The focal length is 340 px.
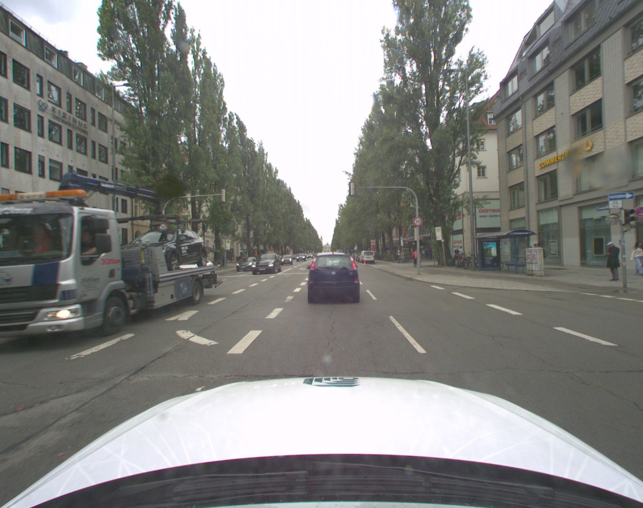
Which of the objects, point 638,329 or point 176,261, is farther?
point 176,261

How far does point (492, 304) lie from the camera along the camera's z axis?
9898 mm

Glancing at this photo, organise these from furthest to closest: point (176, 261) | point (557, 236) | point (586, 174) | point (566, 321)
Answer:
1. point (557, 236)
2. point (586, 174)
3. point (176, 261)
4. point (566, 321)

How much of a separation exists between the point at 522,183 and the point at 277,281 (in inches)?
950

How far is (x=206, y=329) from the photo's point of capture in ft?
23.0

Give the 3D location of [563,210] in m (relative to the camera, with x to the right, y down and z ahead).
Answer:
(18.01, -3.17, 24.84)

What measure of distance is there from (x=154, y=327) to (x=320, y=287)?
4.50 m

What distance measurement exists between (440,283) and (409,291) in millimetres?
3536

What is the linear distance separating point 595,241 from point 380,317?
22718mm

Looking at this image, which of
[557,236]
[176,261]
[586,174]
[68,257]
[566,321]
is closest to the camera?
[68,257]

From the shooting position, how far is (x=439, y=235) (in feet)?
93.7

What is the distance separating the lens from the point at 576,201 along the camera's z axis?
2344 cm

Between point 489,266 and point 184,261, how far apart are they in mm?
20654

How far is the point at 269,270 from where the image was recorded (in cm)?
2748

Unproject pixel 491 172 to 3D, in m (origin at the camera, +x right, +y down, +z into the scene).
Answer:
(21.19, -10.04, 41.69)

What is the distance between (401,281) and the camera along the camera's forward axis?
18607 millimetres

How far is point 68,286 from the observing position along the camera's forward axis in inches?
249

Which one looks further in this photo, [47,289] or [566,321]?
[566,321]

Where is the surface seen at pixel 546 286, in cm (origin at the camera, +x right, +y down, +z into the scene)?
(956, 135, 1423)

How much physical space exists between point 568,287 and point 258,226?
197 ft

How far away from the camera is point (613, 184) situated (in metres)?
20.2

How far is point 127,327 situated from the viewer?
24.4 ft

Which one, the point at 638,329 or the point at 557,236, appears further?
the point at 557,236
